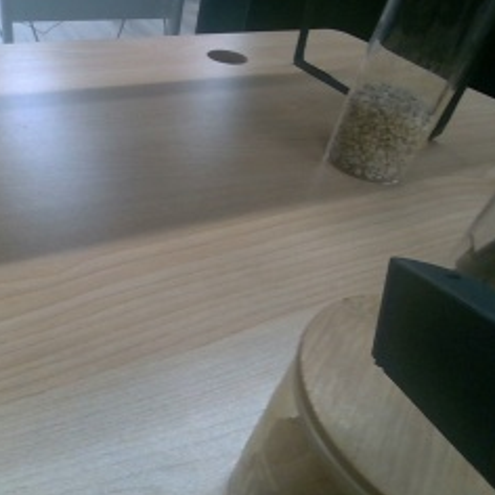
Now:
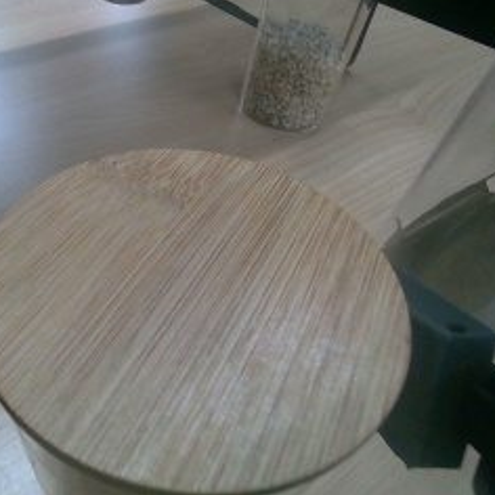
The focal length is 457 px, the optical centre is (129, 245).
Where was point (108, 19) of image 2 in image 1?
[211, 73]
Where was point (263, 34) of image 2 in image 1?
[355, 92]
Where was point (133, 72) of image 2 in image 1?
[230, 116]
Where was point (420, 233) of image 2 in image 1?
[490, 248]
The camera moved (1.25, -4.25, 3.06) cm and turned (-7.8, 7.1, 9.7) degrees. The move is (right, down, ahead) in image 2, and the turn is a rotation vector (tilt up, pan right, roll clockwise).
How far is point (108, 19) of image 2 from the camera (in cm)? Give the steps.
In image 1: (211, 73)
Lens distortion: small
With the camera's turn undone = (211, 73) rotated by (7.8, -7.1, -9.7) degrees = (120, -7)
Parallax in y = -7 - 19 = -26 px
Pixels from centre = -7 - 245 = -252 px
Depth = (focal length * move down - pixels from centre * move ahead) / parallax = (457 * (-4.25) - (-252) * 3.06) / (-26) = (-1942.25 - (-771.12)) / (-26) = -1171.13 / (-26) = 45.0 cm
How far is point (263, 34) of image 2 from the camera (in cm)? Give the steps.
In image 1: (355, 92)
Lens distortion: small
With the camera's turn undone = (355, 92) rotated by (7.8, -7.1, -9.7) degrees = (266, -4)
Parallax in y = -4 - 34 = -38 px
Pixels from centre = -4 - 245 = -249 px
Depth = (focal length * move down - pixels from centre * move ahead) / parallax = (457 * (-4.25) - (-249) * 3.06) / (-38) = (-1942.25 - (-761.94)) / (-38) = -1180.31 / (-38) = 31.1 cm
